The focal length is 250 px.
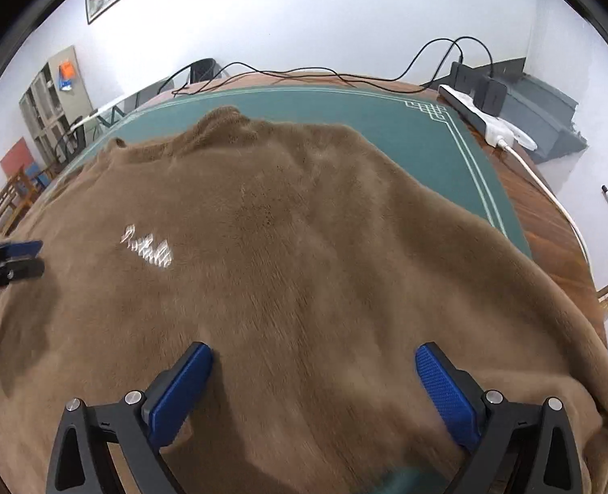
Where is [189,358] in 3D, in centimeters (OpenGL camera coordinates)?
(-4.7, -4.4, -8.7)

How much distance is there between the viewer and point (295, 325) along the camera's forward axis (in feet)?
0.355

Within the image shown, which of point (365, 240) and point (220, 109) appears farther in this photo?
point (220, 109)

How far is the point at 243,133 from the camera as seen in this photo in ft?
0.713

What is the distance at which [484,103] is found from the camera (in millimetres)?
285

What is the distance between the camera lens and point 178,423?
63 mm

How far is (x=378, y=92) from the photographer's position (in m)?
0.368

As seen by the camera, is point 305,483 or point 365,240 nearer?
point 305,483

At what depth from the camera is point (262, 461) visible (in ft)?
0.230

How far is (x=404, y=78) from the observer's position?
139.9cm

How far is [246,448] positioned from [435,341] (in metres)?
0.095

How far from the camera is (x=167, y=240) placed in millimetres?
144

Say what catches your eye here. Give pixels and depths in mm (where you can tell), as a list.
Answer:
- wooden table (540, 214)
- mat (411, 121): 291 mm
- grey box (544, 117)
- white power strip (488, 117): 290 mm
- sweater (310, 231): 142 mm

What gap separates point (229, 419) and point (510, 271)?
15.5 cm

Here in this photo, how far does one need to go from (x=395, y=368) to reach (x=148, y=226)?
0.572 ft

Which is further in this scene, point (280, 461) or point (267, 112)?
point (267, 112)

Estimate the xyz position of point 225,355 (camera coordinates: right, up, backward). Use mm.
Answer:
(-35, -47, -100)

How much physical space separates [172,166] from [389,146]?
0.215 m
